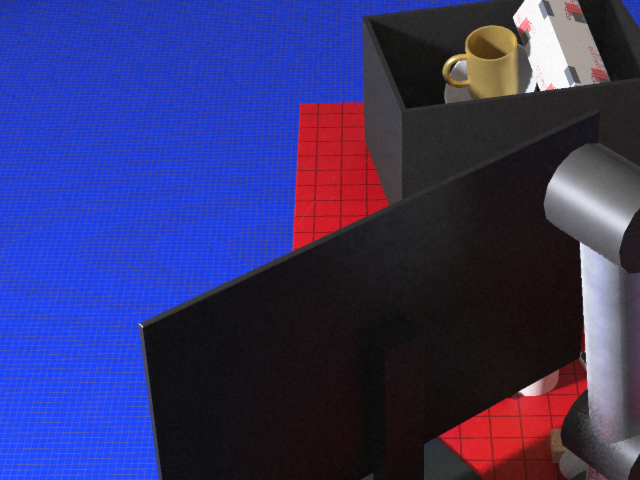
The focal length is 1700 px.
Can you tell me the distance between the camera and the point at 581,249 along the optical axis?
169.7 cm

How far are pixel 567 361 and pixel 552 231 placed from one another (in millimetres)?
225

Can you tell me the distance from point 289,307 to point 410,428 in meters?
0.270

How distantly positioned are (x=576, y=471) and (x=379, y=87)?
67.9 cm

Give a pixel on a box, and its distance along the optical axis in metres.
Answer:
(559, 44), 2.377 metres

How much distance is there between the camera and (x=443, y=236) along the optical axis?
1.824 meters

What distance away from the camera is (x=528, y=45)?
2.446m

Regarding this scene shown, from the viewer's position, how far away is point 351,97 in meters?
4.382

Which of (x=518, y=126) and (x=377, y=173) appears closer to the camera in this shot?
(x=518, y=126)

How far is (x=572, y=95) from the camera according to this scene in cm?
232.4

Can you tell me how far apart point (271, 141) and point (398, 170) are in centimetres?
188.3

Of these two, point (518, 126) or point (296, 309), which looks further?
point (518, 126)

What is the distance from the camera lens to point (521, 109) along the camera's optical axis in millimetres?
2322

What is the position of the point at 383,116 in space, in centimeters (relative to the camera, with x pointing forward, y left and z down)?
(243.2, -9.1, -17.7)

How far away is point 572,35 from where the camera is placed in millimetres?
2406

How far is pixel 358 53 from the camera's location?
14.926ft

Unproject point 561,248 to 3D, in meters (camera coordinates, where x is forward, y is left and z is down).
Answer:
(1.967, -0.279, 0.010)

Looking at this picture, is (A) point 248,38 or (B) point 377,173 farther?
(A) point 248,38
